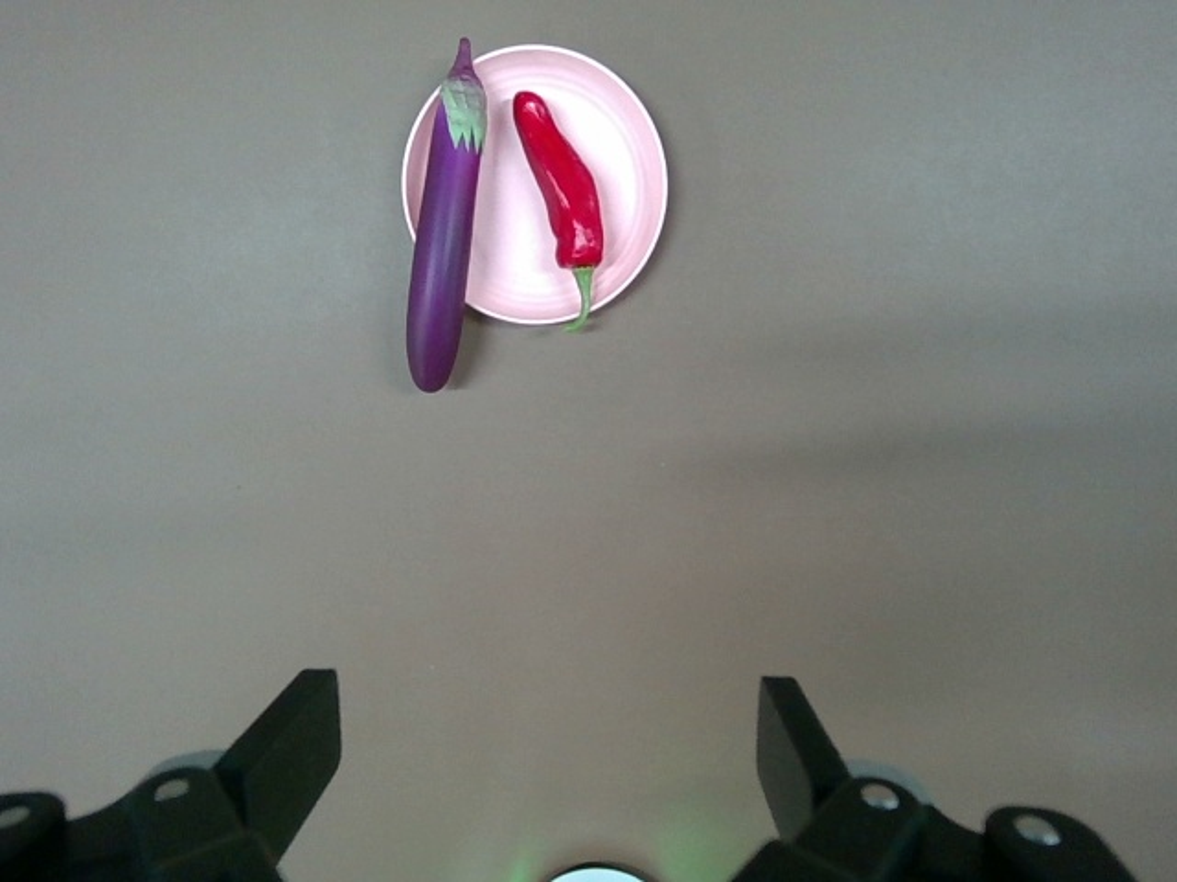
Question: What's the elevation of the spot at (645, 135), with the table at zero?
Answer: It's 2.1 centimeters up.

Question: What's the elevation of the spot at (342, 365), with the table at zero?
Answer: Its height is 0.0 centimeters.

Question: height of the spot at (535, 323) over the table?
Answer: Its height is 2.4 centimeters.

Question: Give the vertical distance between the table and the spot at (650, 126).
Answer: Its height is 2.7 centimeters.

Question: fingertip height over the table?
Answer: The drop is 43.9 centimeters.

